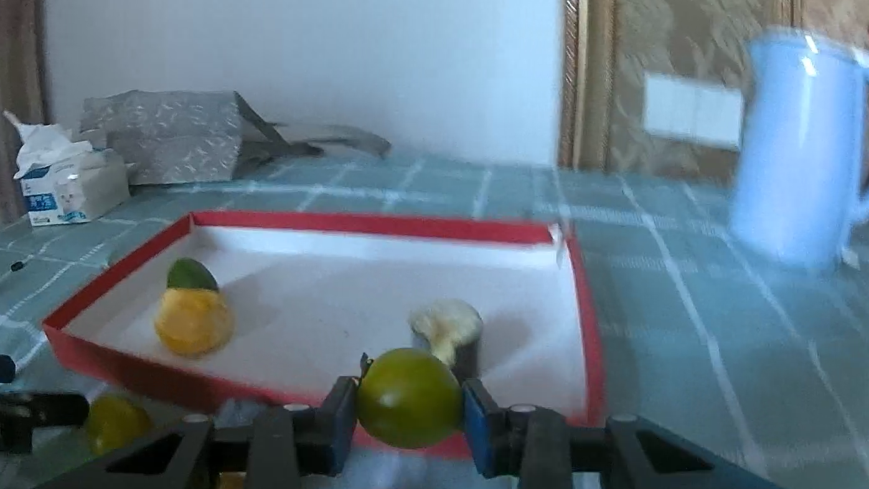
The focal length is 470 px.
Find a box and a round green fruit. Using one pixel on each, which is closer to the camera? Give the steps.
Box: pixel (74, 189), depth ≈ 45.3 cm
Round green fruit: pixel (409, 400), depth ≈ 12.6 cm
Depths: 12.6 < 45.3
Closer: round green fruit
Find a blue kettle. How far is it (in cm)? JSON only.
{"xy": [797, 204], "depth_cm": 33.7}
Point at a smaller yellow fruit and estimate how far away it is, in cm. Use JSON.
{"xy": [195, 324], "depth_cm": 24.8}
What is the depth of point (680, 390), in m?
0.22
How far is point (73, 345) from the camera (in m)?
0.22
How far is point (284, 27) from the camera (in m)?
0.76
